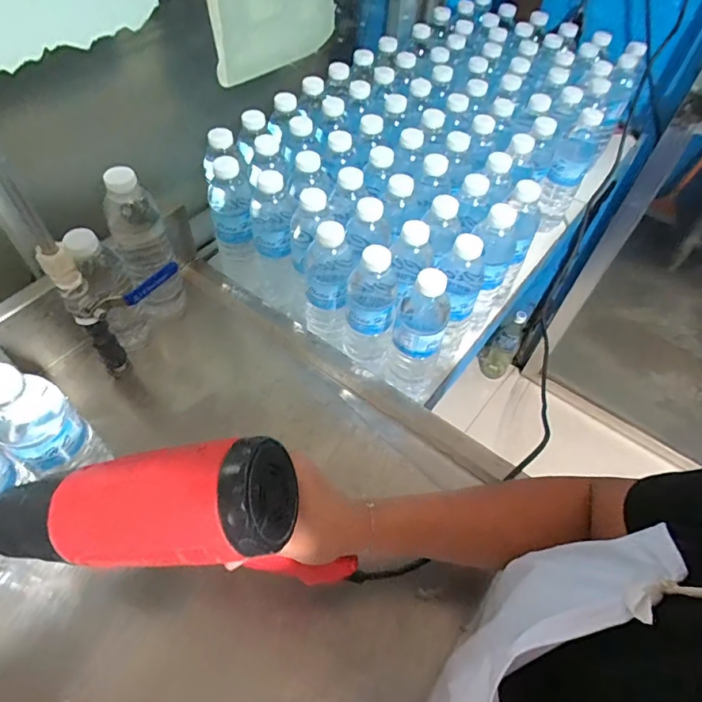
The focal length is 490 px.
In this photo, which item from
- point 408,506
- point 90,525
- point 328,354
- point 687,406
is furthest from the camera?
point 687,406

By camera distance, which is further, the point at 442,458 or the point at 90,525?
the point at 442,458

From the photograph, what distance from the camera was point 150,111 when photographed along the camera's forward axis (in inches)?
27.49

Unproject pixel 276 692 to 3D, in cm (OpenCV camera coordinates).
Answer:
(-7.0, 32.1, 45.8)

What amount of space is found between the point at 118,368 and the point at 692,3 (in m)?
0.999

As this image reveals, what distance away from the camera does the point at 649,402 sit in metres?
1.742

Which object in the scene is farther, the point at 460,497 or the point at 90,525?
the point at 460,497

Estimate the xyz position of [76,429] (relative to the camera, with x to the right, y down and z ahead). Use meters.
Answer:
(-0.244, 0.070, 0.433)

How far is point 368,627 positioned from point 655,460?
4.495 feet

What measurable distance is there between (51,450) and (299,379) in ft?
0.961

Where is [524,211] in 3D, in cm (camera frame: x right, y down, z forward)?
(22.1, -17.7, 62.3)

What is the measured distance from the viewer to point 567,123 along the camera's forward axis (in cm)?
77.2

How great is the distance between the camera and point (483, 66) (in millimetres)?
791

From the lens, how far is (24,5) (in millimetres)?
558

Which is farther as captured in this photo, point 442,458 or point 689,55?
point 689,55

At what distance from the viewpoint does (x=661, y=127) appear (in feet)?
3.456

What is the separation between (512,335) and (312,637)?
1239 millimetres

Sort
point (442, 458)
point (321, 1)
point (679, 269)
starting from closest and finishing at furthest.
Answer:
point (442, 458), point (321, 1), point (679, 269)

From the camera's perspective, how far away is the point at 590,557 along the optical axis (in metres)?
0.298

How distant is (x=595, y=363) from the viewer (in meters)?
1.769

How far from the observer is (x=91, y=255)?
508 millimetres

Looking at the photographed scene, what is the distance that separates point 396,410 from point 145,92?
1.843 feet

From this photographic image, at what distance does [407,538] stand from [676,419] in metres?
1.716
